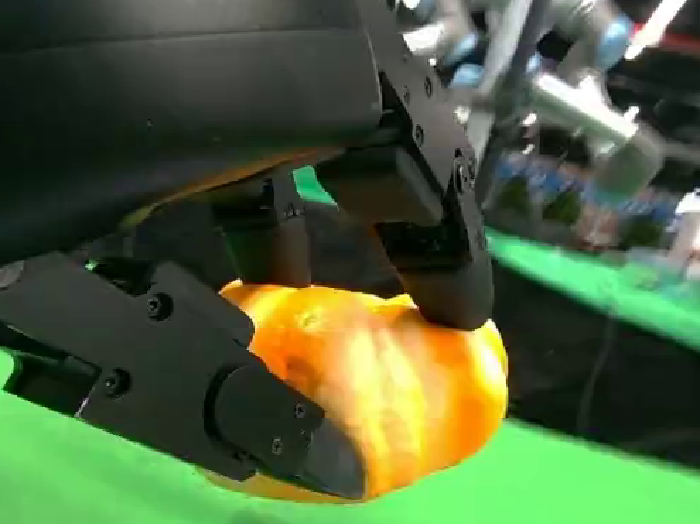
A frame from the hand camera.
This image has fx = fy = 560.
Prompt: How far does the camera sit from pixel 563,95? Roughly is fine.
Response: 128 centimetres

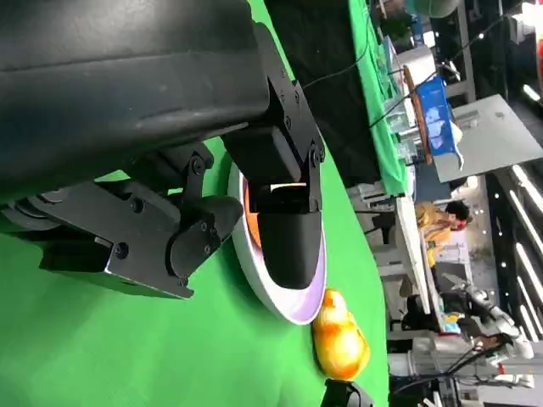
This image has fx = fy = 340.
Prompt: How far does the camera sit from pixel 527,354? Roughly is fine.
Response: 211 centimetres

